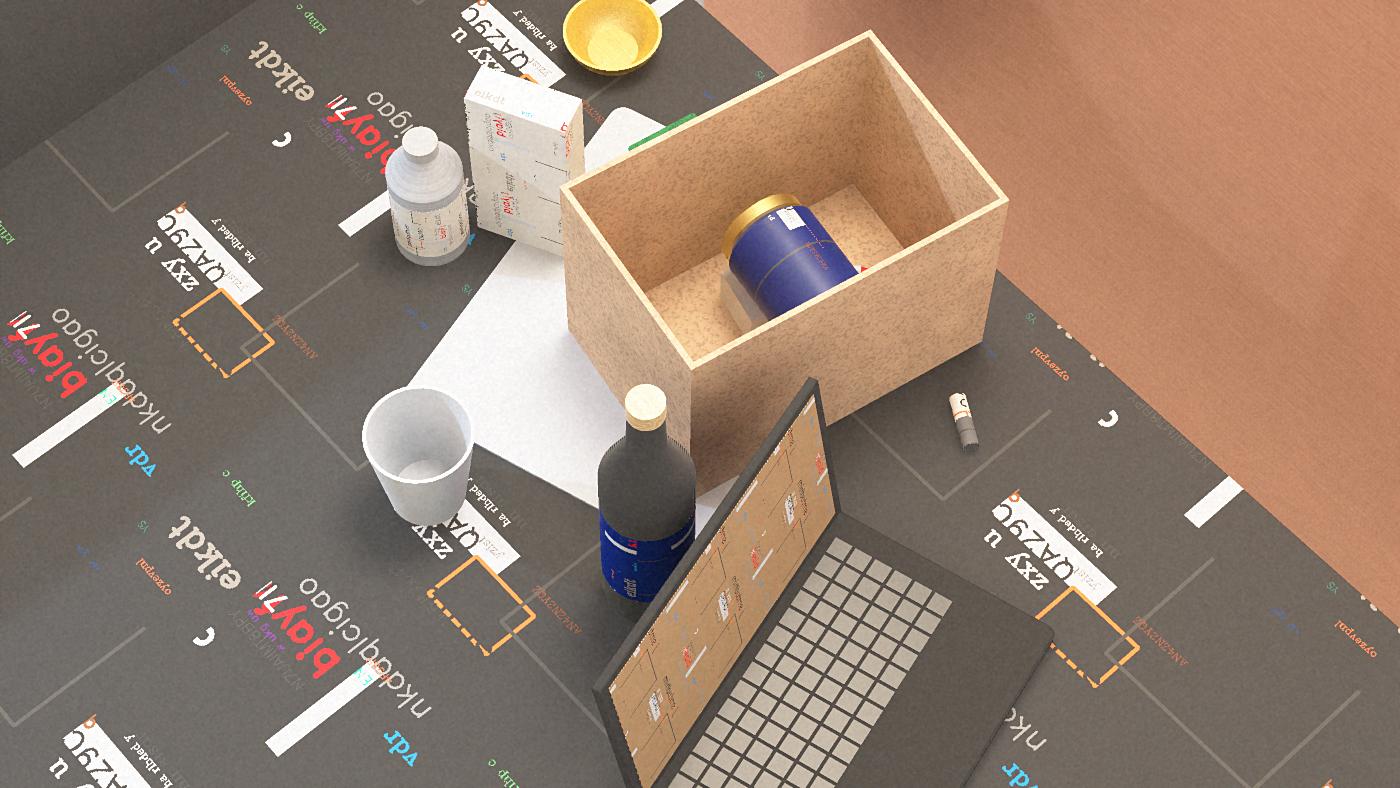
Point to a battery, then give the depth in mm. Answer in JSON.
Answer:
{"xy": [964, 422], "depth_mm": 2316}

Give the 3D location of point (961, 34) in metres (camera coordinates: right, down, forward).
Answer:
(0.268, -0.369, 2.791)

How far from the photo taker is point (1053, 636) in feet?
7.289

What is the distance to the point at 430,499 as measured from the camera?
222.1 cm

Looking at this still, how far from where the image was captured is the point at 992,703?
219.0cm

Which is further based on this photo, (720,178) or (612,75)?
(612,75)

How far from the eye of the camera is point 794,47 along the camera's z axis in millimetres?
3099

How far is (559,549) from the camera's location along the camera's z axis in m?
2.268

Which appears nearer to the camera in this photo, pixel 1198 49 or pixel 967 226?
pixel 967 226

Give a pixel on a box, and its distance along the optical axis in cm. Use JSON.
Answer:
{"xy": [522, 155], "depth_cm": 229.3}

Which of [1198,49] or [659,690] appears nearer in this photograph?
[659,690]

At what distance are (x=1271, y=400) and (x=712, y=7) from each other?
0.855 metres

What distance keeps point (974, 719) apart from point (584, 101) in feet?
2.283

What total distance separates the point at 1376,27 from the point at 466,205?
787 mm

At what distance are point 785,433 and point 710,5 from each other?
47.22 inches

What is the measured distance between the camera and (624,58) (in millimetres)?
2516

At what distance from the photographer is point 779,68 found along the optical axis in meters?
3.160

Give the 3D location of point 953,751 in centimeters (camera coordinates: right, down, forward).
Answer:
(20.2, 28.5, 216.9)

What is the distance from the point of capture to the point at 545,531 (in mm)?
2276
